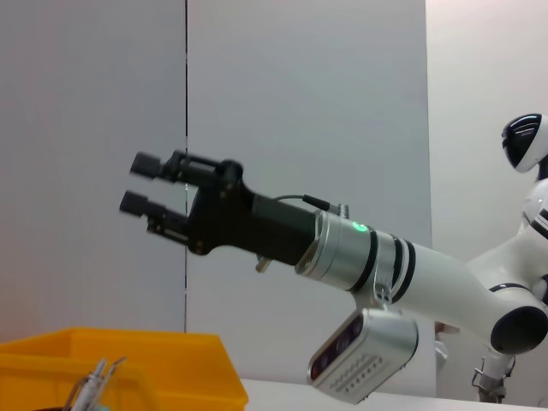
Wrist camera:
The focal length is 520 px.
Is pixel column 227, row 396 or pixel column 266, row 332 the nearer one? pixel column 227, row 396
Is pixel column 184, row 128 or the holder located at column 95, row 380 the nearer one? the holder located at column 95, row 380
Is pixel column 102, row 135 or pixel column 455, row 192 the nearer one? pixel column 102, row 135
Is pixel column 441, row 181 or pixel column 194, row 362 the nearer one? pixel column 194, row 362
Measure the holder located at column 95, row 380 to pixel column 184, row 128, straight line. around 0.600 m
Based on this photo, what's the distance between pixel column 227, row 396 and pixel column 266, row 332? around 0.315 m
